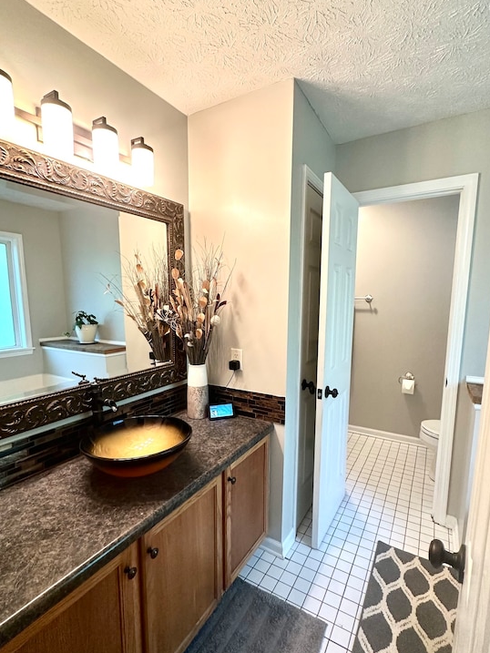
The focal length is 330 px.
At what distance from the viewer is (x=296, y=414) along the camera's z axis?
188 centimetres

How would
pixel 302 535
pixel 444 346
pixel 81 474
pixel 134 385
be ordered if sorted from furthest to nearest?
pixel 444 346 > pixel 302 535 > pixel 134 385 > pixel 81 474

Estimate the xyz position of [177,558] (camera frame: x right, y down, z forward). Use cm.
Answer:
(-24, 84, 114)

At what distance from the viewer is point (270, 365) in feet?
5.78

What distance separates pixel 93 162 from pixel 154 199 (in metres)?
0.34

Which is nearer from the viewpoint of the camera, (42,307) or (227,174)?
(42,307)

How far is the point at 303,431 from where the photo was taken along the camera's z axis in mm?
2101

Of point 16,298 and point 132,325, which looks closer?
point 16,298

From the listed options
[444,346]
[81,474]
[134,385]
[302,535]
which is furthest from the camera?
[444,346]

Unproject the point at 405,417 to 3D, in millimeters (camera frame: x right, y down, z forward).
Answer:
(1594, 912, 3185)

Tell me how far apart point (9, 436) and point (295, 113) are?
1859 millimetres

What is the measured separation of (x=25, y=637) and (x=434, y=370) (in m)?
3.26

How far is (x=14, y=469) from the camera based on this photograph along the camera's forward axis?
3.79 feet

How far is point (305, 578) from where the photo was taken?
168cm

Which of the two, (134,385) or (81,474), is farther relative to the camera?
(134,385)

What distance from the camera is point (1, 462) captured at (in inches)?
44.3

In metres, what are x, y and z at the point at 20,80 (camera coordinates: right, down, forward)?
(-0.79, -0.86, 1.19)

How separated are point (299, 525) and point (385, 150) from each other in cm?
250

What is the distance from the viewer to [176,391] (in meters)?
1.88

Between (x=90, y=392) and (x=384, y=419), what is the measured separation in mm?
2899

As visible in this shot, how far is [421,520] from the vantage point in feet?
6.92

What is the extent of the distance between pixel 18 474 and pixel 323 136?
2333mm

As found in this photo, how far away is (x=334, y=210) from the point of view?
1.75 meters
